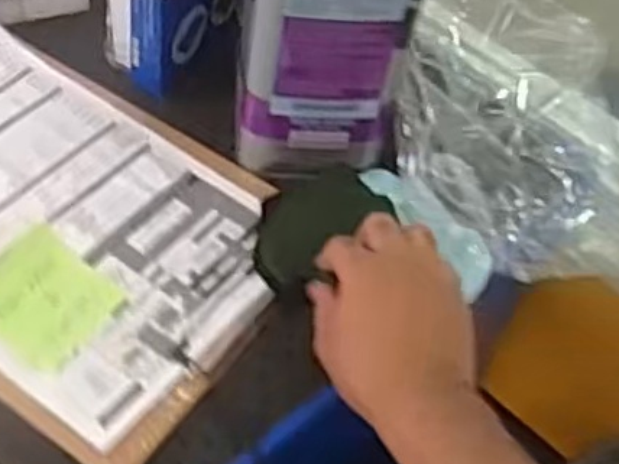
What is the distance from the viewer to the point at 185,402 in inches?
21.62

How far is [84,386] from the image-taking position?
1.777 ft

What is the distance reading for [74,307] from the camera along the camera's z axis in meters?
0.58

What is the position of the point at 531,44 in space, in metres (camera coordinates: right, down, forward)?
(0.167, -0.143, 0.727)

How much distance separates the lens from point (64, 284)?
589 millimetres

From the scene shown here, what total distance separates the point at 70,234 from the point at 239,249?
0.369 ft

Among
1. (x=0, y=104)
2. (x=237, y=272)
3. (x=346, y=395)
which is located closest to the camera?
(x=346, y=395)

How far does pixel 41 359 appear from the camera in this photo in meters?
0.56

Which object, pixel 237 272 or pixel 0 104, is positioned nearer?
pixel 237 272

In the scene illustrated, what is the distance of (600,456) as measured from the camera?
2.388 feet

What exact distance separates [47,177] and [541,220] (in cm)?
34.5

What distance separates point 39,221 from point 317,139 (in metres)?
0.20

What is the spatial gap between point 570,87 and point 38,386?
0.44 metres

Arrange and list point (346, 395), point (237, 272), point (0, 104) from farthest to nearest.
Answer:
point (0, 104)
point (237, 272)
point (346, 395)

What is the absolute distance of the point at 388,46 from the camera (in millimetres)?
583

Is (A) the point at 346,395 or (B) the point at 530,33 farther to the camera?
(B) the point at 530,33

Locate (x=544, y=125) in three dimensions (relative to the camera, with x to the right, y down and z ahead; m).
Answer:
(0.170, -0.078, 0.701)

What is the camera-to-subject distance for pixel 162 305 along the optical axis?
1.947 ft

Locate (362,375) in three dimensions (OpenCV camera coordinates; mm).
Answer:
(29, 81, 548)

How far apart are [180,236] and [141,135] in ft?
0.32

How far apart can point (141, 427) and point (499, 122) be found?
33.4cm

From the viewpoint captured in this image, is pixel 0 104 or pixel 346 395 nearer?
pixel 346 395

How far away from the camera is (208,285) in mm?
608
